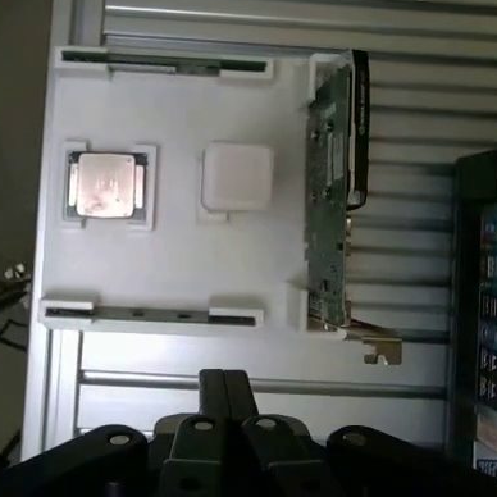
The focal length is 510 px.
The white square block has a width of twenty-eight millimetres.
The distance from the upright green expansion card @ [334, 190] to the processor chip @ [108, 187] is one hundred forty-four millimetres.
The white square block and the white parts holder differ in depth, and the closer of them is the white square block.
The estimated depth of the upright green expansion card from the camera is two hundred eighty-nine millimetres.
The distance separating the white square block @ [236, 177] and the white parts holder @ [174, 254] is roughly one hundred forty-nine millimetres.
